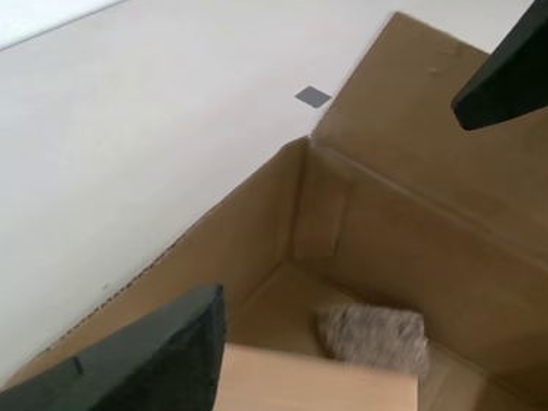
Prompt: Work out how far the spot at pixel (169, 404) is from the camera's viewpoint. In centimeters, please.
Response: approximately 8.1 cm

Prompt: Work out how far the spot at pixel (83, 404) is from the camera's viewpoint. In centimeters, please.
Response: approximately 6.5 cm

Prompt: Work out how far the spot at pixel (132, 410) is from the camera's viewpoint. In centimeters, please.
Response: approximately 7.1 cm

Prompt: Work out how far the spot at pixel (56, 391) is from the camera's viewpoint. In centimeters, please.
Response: approximately 6.8 cm

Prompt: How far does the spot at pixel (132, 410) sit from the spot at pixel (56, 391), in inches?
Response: approximately 0.3 in

